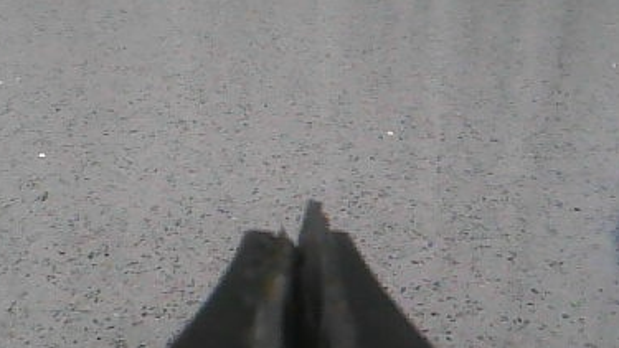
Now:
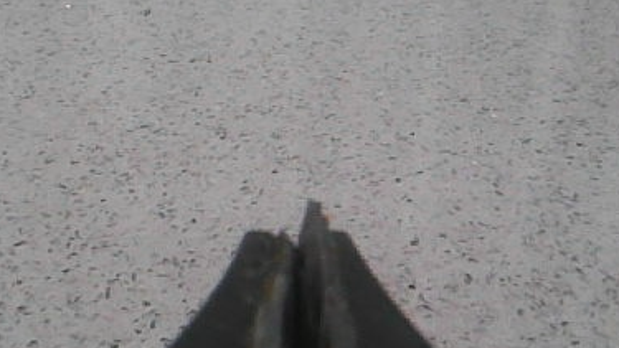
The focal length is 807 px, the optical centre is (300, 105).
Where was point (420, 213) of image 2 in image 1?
out of view
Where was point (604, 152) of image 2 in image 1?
[448, 323]
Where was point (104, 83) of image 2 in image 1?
[7, 296]
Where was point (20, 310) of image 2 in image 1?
out of view
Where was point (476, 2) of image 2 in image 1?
[344, 145]
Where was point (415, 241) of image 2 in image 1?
out of view
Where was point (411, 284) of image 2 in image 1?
out of view
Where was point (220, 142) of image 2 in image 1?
out of view
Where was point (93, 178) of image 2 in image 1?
out of view
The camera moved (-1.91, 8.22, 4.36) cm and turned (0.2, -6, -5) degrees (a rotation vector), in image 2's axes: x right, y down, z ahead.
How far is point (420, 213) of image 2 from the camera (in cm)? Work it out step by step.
Match in image 1: out of view, so can't triangulate
Depth ≈ 25.0 cm
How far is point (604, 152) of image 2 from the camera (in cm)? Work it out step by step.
Match in image 1: (448, 323)
Lens distortion: small
With the camera's turn undone = (448, 323) rotated by (-0.2, 6, 5) degrees = (517, 347)
Parallax in y = 347 − 152 = 195 px
Pixels from centre = 347 − 105 = 242 px
Depth = (focal length × move down − pixels from centre × move ahead) / parallax = (807 × 8.22 − 242 × 4.36) / 195 = (6633.54 − 1055.12) / 195 = 5578.42 / 195 = 28.6 cm
